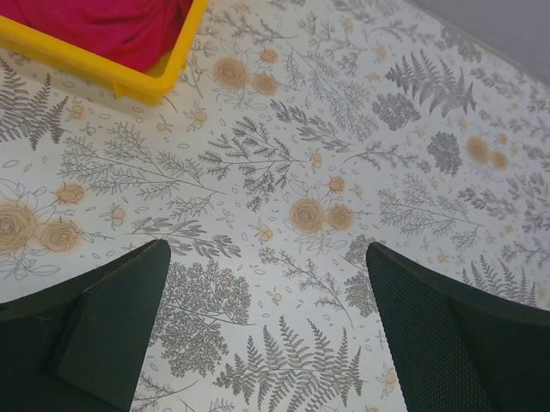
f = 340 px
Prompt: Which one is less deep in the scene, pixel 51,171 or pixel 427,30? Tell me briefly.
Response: Pixel 51,171 is closest.

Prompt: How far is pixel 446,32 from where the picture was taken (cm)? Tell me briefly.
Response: 50.3 centimetres from the camera.

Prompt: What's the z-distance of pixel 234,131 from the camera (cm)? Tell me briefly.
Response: 36.6 centimetres, roughly.

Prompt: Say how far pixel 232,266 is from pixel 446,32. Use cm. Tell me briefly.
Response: Roughly 47.6 centimetres in a straight line.

